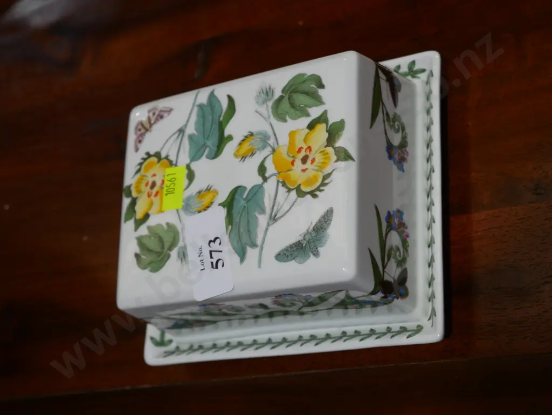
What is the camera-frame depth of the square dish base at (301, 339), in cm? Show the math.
Edges: (381, 61), (381, 346)
Physical size across the view: about 16.8 cm
Size in pixels = 346 - 61 = 285 px
Focal length: about 1050 px
Distance = focal length * physical size / size in pixels = 1050 * 16.8 / 285 = 61.9 cm
